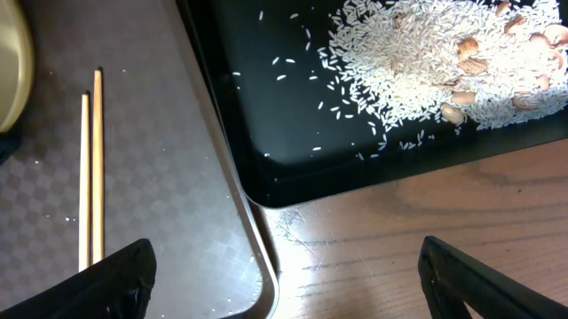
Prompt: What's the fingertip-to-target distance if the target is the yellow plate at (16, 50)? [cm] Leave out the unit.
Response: 27.6

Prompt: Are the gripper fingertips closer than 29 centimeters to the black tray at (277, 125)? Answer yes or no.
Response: yes

